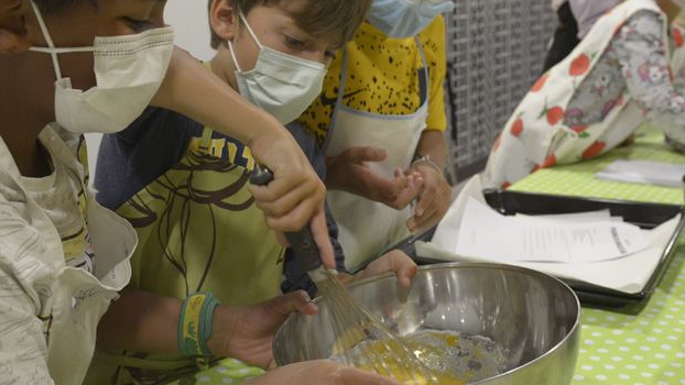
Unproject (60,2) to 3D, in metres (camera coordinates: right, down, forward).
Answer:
(-0.25, -0.17, 0.73)

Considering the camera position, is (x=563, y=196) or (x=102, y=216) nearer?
(x=102, y=216)

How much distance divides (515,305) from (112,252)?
46 cm

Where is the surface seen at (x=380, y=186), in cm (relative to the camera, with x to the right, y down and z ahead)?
(6, -1, 142)

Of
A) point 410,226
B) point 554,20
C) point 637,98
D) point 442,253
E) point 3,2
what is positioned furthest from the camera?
point 554,20

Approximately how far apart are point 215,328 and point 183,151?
0.86ft

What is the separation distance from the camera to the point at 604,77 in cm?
205

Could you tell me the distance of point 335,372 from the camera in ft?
2.27

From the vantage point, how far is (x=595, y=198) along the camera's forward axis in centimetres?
153

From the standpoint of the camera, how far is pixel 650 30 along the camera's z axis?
201cm

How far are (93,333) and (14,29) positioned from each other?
1.05 feet

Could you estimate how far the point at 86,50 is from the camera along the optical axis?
77 centimetres

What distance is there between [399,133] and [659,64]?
794 mm

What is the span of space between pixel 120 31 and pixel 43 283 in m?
0.24

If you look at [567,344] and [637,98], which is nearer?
[567,344]

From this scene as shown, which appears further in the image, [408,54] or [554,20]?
[554,20]

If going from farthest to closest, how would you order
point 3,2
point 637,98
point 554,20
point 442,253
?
point 554,20 > point 637,98 > point 442,253 > point 3,2

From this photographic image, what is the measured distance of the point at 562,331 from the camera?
2.94 ft

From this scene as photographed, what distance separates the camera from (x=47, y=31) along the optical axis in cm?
75

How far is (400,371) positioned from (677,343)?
380mm

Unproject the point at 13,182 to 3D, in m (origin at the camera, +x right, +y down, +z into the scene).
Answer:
(-0.28, -0.01, 0.73)

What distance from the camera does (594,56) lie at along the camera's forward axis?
2062 mm

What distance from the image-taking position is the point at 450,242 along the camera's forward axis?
130cm
